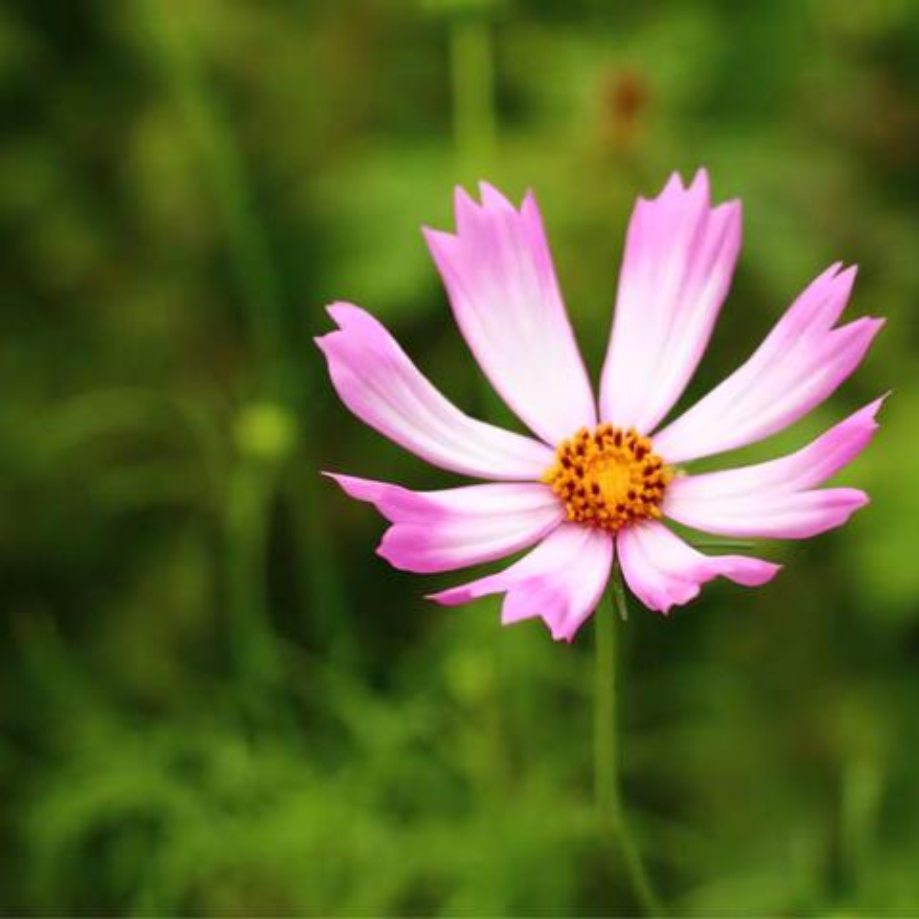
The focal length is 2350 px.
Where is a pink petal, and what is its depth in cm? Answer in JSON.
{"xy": [667, 299], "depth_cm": 29.3}
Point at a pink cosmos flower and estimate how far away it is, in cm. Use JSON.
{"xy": [617, 435], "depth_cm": 29.7}
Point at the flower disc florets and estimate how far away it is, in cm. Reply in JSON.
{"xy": [607, 477], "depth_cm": 28.2}
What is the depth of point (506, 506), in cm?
28.7
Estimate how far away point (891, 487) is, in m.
0.430
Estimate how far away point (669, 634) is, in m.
0.438
